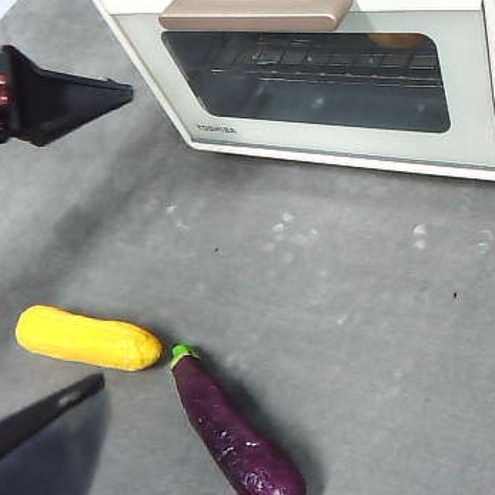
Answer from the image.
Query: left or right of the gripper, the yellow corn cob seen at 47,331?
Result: Pretty sure it's left.
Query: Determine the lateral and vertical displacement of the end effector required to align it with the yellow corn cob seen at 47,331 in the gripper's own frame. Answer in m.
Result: The sideways and vertical offset from the gripper's axis to the yellow corn cob seen at 47,331 is 0.228 m to the left and 0.161 m down.
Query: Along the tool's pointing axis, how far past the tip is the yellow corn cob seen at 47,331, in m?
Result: 0.343 m ahead.
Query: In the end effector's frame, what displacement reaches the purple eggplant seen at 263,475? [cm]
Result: Go 4.5 cm to the left, 19.1 cm down and 20.7 cm forward.
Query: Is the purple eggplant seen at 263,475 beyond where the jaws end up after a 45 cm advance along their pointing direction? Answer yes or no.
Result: no
